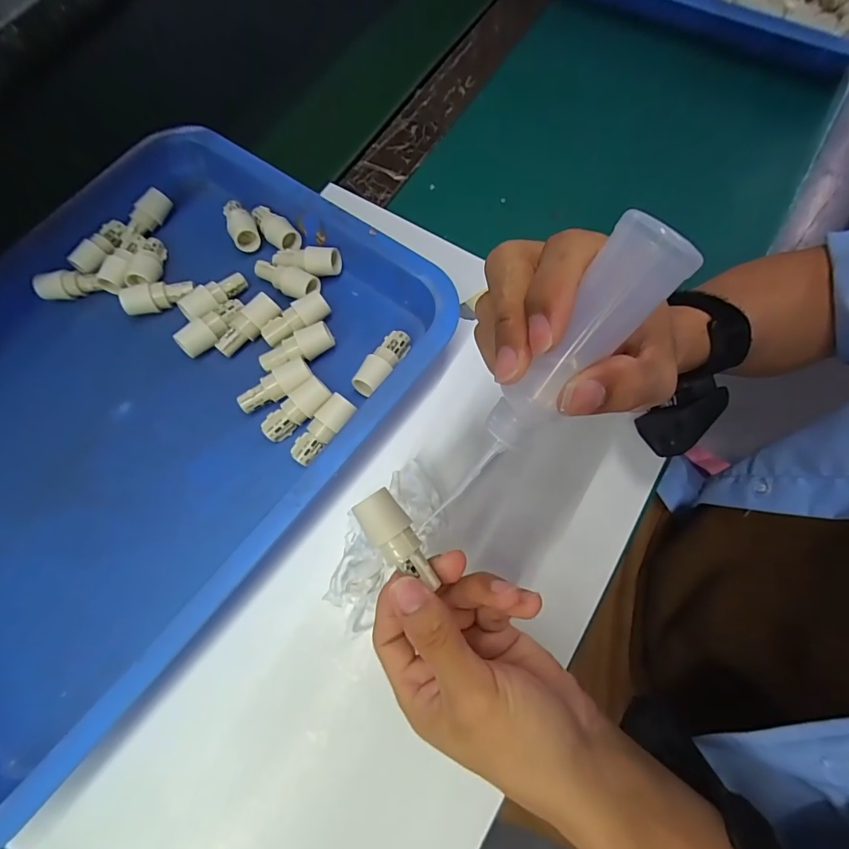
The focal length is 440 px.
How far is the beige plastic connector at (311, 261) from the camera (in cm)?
35.6
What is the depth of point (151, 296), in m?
0.347
